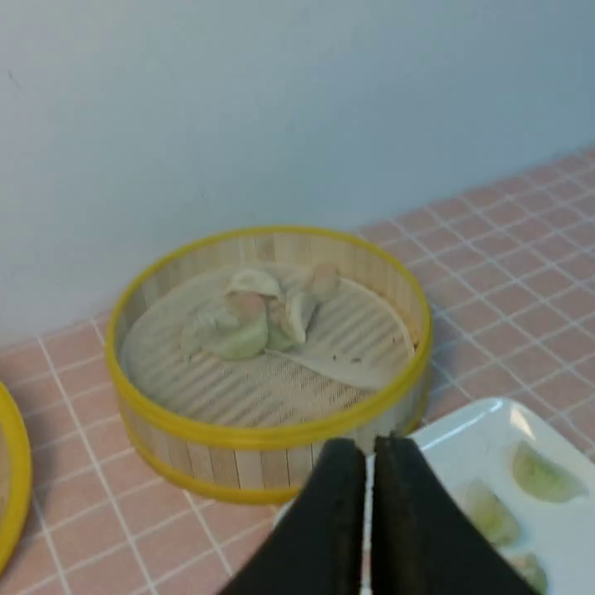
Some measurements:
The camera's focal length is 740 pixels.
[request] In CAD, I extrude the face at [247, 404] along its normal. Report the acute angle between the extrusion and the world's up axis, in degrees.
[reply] 2
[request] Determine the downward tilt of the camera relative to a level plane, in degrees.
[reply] 39
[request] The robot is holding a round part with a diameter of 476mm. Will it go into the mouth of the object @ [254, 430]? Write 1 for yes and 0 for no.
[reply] 0
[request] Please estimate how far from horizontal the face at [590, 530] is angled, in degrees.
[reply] 1
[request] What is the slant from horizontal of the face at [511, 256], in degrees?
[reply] 0
